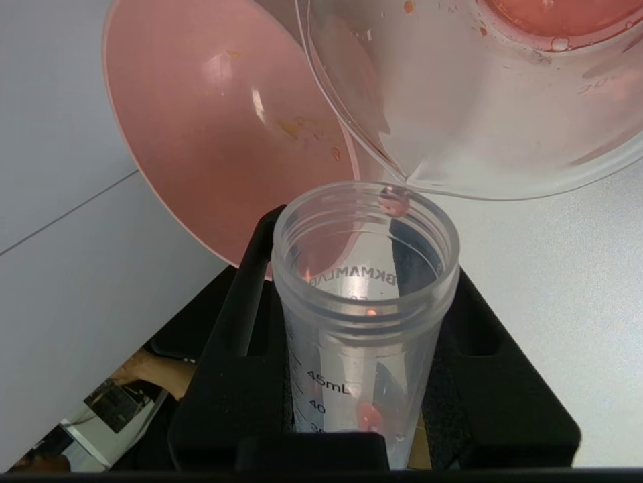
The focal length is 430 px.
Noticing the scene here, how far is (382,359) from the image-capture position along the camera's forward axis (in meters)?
0.079

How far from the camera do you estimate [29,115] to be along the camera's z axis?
0.262 meters

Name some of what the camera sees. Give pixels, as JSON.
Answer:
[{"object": "beaker", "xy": [487, 121]}]

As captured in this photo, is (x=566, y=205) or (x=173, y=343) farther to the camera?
(x=173, y=343)

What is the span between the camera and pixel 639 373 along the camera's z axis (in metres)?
0.237

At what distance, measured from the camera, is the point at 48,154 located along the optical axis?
0.295 metres

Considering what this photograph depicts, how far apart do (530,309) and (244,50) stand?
0.216 metres

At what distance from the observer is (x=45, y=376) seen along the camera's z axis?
0.479 metres

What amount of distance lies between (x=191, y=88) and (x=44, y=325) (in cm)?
31.7

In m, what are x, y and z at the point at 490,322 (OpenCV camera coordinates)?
(0.033, 0.016, 0.085)

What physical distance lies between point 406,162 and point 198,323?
79.9cm

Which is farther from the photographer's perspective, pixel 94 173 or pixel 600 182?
pixel 94 173

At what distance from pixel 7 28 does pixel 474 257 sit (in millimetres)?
282

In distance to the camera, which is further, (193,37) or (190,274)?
(190,274)

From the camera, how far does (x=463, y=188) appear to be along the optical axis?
0.343 feet

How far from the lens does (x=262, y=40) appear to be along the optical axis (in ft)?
0.735

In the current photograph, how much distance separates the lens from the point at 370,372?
0.081m

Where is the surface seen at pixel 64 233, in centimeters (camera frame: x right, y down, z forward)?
(-22.0, -0.7, 36.1)
